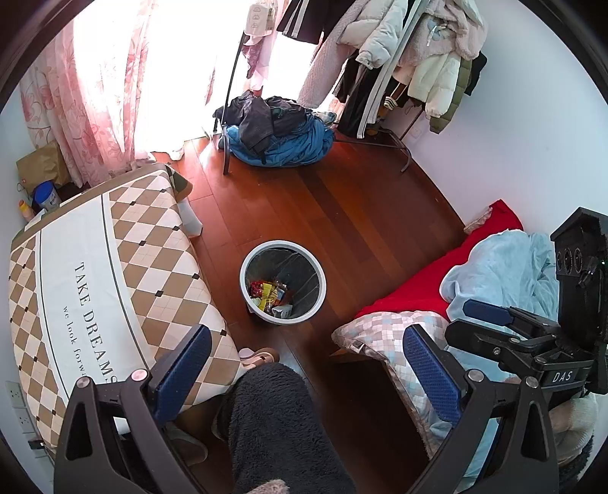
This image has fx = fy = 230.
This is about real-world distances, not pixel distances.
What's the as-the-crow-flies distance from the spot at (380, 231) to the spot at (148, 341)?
About 1.178 metres.
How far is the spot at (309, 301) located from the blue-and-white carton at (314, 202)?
I'd need a view that shows the blue-and-white carton, and this one doesn't.
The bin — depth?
About 0.833 metres.
